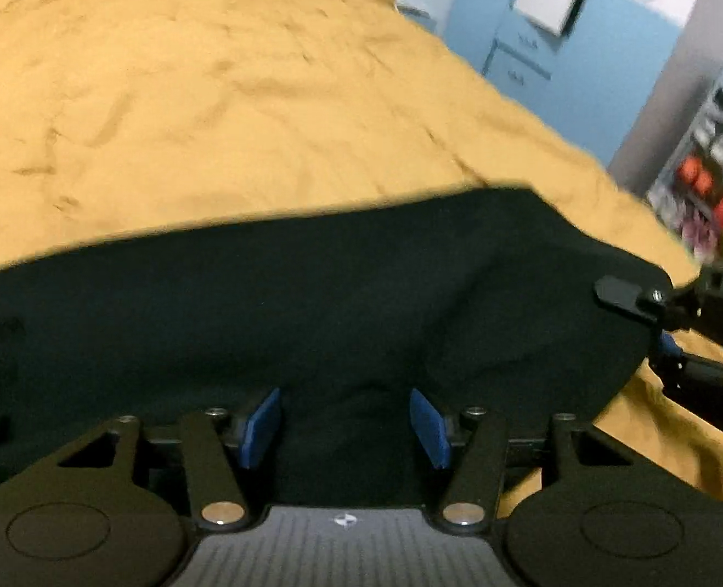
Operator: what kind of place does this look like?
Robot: it looks like an indoor room with light blue furniture and some shelves in the background.
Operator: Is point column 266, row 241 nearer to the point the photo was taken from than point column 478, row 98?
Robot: yes
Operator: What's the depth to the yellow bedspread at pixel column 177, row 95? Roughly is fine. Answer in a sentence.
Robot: The yellow bedspread at pixel column 177, row 95 appears at a camera distance of 0.35 m.
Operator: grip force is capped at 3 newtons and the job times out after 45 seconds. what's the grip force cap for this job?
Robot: the grip force is capped at 3 newtons.
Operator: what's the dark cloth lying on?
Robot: it's lying on a yellow-orange fabric cover.
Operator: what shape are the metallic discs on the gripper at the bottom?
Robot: round, like coins
